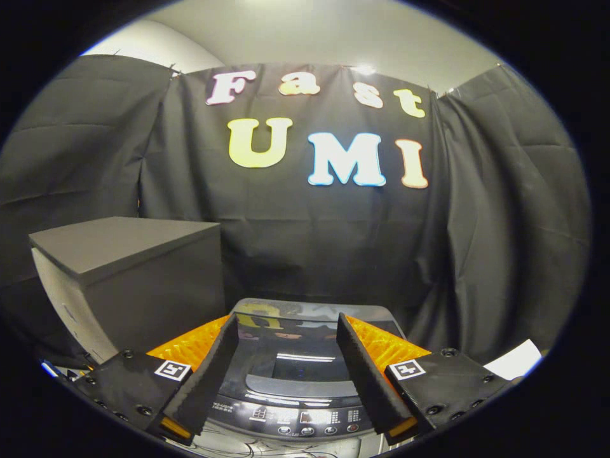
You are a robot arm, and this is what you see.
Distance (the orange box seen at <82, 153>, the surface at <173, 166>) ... not in frame
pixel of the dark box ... <133, 280>
